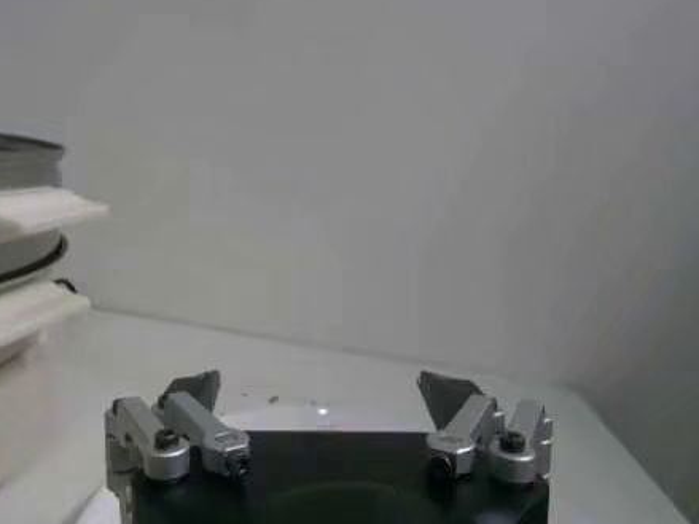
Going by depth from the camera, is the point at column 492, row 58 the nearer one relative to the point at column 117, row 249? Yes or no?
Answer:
yes
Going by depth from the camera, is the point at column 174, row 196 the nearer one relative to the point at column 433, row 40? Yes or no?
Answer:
no
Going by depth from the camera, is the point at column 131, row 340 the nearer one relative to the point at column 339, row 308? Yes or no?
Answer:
yes
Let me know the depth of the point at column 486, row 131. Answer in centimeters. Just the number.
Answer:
55.6
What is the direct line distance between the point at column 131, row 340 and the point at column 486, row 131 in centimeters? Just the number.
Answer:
41.5
